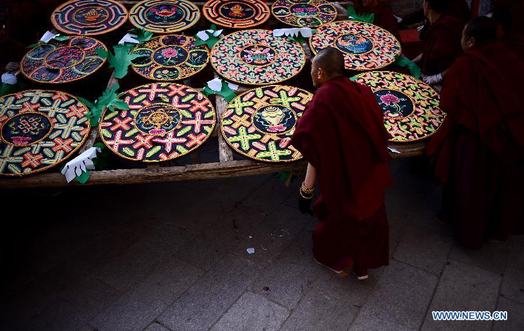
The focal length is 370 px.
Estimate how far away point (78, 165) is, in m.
2.752
